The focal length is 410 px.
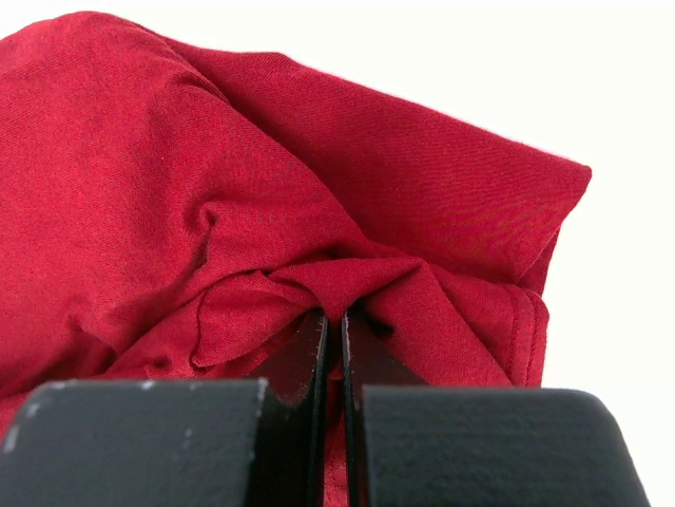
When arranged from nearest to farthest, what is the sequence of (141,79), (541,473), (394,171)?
(541,473) < (141,79) < (394,171)

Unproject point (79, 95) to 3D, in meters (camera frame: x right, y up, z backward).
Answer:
(-0.080, 0.047, -0.127)

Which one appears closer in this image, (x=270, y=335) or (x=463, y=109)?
(x=270, y=335)

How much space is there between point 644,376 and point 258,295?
0.18m

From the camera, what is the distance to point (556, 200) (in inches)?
5.70

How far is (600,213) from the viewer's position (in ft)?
0.56

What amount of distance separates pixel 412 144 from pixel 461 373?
7.7 centimetres

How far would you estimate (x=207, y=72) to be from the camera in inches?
5.44

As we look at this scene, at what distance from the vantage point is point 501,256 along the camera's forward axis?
0.15 meters

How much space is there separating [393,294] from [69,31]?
12.6cm

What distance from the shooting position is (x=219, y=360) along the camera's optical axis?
13.5 centimetres

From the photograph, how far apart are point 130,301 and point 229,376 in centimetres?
4.1

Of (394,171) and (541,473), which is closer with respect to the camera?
(541,473)

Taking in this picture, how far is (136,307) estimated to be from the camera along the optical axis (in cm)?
14.1

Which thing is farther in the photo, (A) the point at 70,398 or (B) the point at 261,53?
(B) the point at 261,53

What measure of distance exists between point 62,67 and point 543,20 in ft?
0.54

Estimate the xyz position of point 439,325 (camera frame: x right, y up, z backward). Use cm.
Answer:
(3.1, -2.4, -13.1)

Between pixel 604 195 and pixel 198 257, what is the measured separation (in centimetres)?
16.0

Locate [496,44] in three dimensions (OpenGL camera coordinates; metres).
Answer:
(0.058, 0.076, -0.155)

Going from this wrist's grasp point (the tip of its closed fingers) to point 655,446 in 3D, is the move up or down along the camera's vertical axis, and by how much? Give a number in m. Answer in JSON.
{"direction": "down", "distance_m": 0.080}

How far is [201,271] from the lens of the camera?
13.7 cm

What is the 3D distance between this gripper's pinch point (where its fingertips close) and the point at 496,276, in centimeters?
5.9

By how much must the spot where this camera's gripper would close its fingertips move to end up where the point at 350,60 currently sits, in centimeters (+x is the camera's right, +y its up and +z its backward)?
(0.5, 8.8, -0.8)

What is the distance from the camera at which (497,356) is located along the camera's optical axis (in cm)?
14.5

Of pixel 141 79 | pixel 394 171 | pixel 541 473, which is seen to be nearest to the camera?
pixel 541 473

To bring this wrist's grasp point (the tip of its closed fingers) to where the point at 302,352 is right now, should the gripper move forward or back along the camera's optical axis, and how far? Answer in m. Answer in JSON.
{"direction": "back", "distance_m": 0.054}

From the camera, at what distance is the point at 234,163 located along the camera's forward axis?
12.8 centimetres
